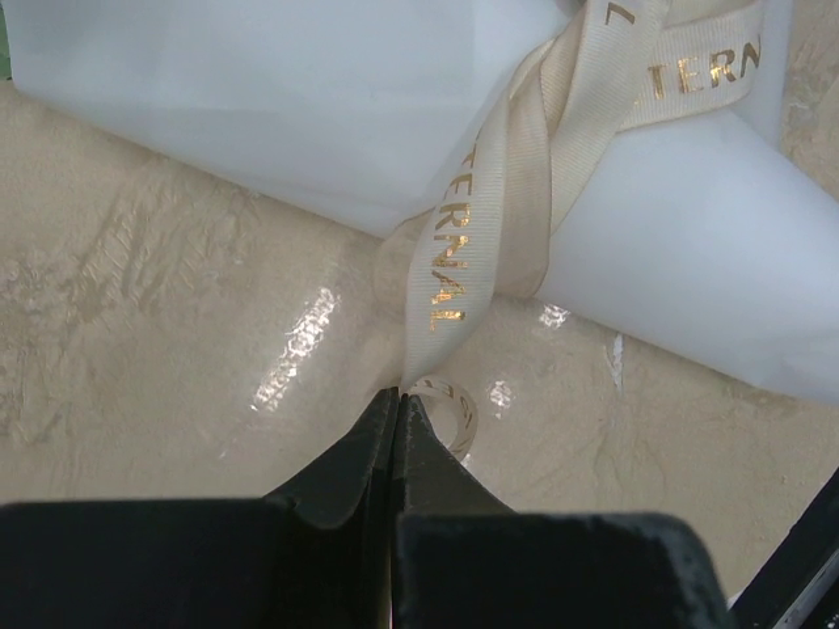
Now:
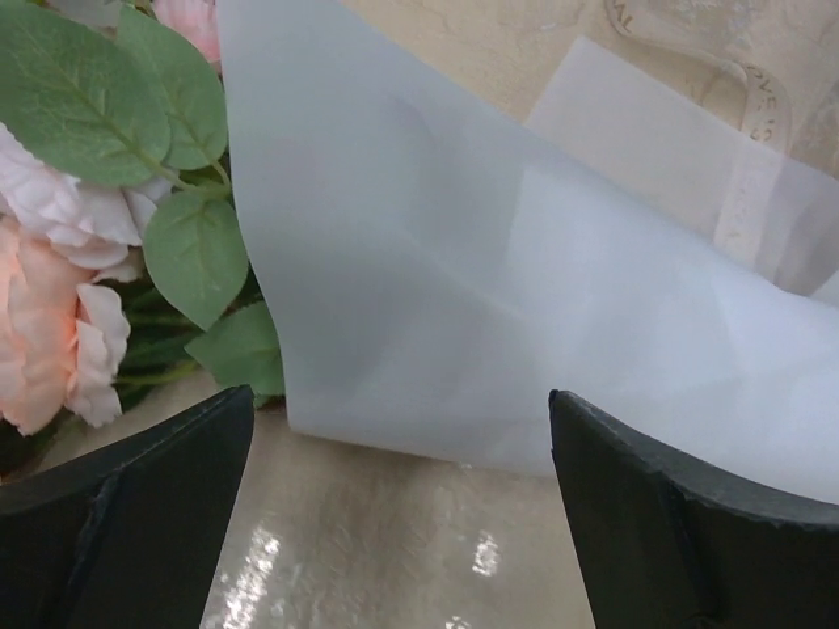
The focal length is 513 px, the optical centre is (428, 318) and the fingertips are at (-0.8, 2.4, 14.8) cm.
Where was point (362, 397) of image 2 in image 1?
[75, 70]
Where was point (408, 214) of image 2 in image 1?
out of view
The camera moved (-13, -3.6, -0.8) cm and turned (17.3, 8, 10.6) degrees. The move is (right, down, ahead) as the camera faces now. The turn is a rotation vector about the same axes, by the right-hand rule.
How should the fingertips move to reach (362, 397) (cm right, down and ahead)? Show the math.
In image 1: (75, 70)
Lens distortion: small
With the camera's turn undone = (75, 70) rotated by (-17.3, -8, -10.6) degrees = (-36, 299)
Parallax in x = -36 - 362 = -398 px
Pixels from centre = -36 - 428 = -464 px
Depth = (focal length * move right - pixels from centre * move ahead) / parallax = (513 * (-13) - (-464) * (-0.8)) / (-398) = (-6669 - 371.2) / (-398) = -7040.2 / (-398) = 17.7 cm
Right of the camera = (x - centre x) * depth / focal length = (362 - 428) * 17.7 / 513 = -2.3 cm
Down from the camera = (y - centre y) * depth / focal length = (397 - 318) * 17.7 / 513 = 2.7 cm
From the fingertips = (right, down, depth) - fingertips = (-2.3, 2.7, 17.7) - (-0.8, 2.4, 14.8) = (-1.5, 0.3, 2.9) cm
Between the fingers? no
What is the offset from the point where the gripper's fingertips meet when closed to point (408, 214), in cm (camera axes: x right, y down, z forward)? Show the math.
In image 1: out of view, so can't triangulate
Depth ~ 15.9 cm
Right of the camera = (x - centre x) * depth / focal length = (408 - 428) * 15.9 / 513 = -0.6 cm
Down from the camera = (y - centre y) * depth / focal length = (214 - 318) * 15.9 / 513 = -3.2 cm
From the fingertips = (right, down, depth) - fingertips = (-0.6, -3.2, 15.9) - (-0.8, 2.4, 14.8) = (0.2, -5.6, 1.1) cm
Between the fingers? no
